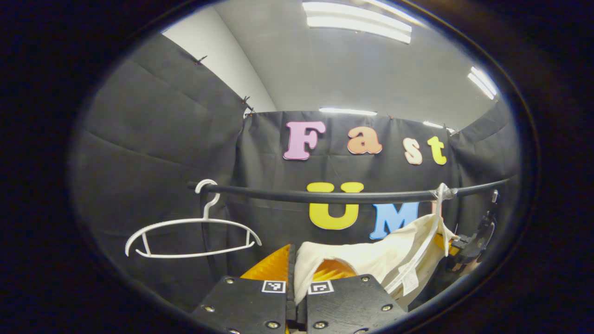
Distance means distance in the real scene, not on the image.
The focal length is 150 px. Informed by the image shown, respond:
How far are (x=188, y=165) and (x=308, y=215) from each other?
701 millimetres

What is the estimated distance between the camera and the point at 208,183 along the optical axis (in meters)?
0.26

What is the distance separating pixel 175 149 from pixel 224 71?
3.303 feet

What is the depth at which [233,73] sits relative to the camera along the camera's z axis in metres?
1.09

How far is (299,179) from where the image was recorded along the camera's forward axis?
87.7 cm

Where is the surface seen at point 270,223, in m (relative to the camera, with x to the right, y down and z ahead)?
(-0.151, 0.353, 0.769)

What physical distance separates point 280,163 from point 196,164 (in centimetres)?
50.9

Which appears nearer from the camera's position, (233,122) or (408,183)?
(408,183)

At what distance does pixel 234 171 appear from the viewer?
91.5 cm

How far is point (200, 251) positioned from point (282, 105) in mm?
2624

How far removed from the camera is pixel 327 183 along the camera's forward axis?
84.0 centimetres

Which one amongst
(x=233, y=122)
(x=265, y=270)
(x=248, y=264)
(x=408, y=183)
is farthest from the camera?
(x=233, y=122)

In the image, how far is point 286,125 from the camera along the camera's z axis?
1.04m

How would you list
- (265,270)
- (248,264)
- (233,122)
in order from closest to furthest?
(265,270) < (248,264) < (233,122)

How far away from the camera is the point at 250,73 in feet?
4.69

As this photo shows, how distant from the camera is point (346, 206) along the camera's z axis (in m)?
0.78

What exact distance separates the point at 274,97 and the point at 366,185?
2.19 metres

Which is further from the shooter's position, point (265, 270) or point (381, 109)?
point (381, 109)

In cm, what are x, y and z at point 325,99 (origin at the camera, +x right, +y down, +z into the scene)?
(47.6, -131.7, 221.1)

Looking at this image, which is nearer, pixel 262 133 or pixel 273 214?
pixel 273 214

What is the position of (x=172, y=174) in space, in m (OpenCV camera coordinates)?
(-0.558, 0.029, 0.488)

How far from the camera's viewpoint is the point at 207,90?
693 mm

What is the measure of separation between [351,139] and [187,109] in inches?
40.48
